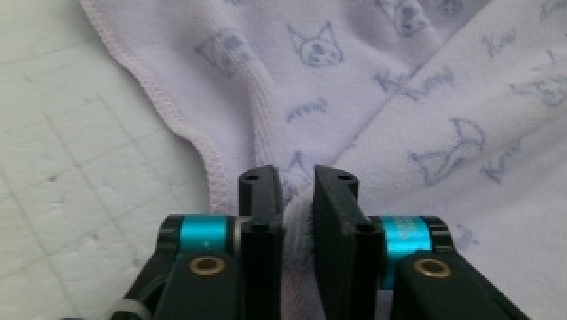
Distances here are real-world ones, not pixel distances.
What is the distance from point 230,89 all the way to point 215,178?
0.047 metres

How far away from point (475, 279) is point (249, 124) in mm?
89

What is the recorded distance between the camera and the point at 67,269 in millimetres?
107

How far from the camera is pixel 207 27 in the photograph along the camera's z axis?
161 millimetres

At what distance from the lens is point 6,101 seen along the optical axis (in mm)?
138

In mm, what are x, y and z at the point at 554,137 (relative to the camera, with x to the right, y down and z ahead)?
(106, -9, 169)

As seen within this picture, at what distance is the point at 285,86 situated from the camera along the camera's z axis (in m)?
0.162

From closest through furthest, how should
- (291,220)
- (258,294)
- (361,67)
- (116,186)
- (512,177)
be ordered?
(258,294) → (291,220) → (116,186) → (512,177) → (361,67)

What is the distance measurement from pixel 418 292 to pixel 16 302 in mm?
97

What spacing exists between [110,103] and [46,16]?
5.9 centimetres

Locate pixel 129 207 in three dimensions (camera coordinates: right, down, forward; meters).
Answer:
(-0.047, 0.014, 0.122)

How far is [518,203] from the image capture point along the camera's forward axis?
142 mm

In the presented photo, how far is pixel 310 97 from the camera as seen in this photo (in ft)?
0.530

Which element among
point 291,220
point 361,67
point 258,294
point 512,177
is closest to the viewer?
point 258,294

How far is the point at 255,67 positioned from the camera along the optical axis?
15.1cm

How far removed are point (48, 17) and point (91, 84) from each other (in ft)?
0.149

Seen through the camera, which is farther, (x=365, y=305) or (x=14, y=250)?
(x=14, y=250)

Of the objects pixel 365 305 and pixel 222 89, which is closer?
pixel 365 305

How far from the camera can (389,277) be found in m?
0.079

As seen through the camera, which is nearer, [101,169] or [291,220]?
[291,220]

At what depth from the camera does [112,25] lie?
0.162 metres

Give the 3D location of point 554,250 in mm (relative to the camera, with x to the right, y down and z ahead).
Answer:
(80, 27, 126)

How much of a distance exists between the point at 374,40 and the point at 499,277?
0.371ft
